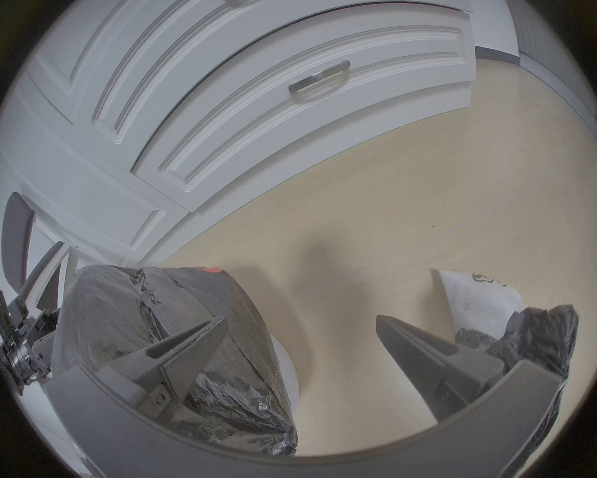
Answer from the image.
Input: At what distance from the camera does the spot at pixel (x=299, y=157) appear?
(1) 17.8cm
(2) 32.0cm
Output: 2
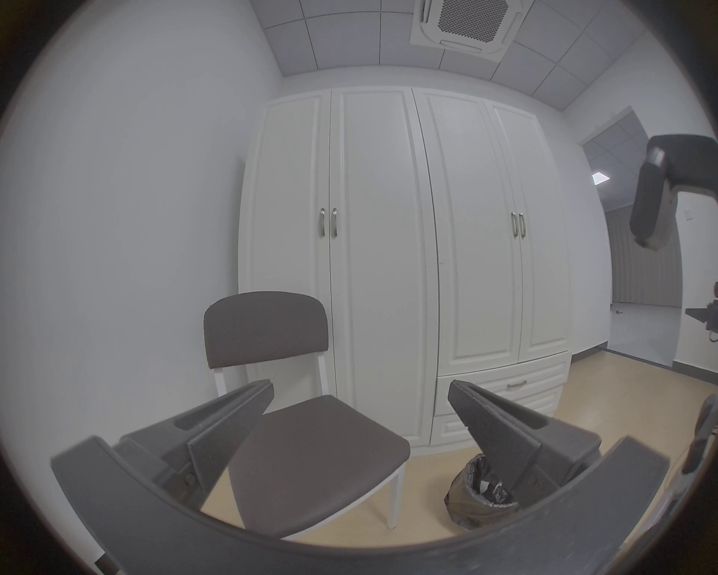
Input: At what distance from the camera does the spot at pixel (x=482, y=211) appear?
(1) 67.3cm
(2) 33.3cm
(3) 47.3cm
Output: 1
